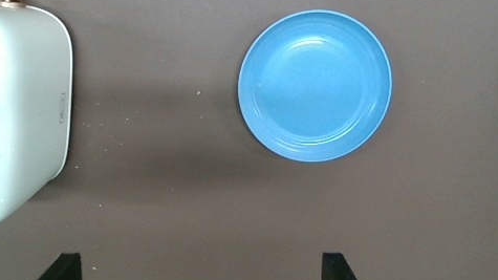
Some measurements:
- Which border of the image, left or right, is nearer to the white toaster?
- Left.
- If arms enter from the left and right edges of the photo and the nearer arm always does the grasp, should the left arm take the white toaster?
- Yes.
